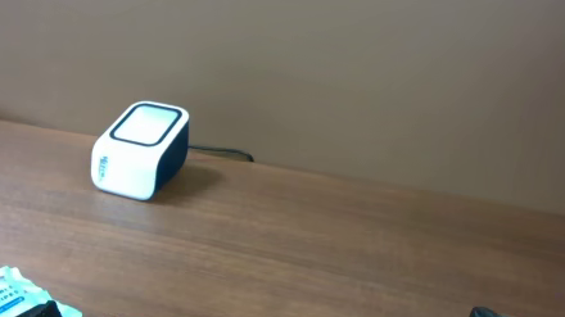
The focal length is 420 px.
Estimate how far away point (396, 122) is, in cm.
58.8
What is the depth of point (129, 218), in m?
0.470
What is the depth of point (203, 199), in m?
0.527
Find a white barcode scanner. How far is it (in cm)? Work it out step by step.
Position in the image: (140, 149)
Endpoints: (99, 138), (184, 159)
Size in the image = sqrt((184 - 99)**2 + (159 - 138)**2) = 88 px
Actual size ~ 10.9 cm
Depth = focal length * actual size / size in the image = 420 * 10.9 / 88 = 52.0 cm
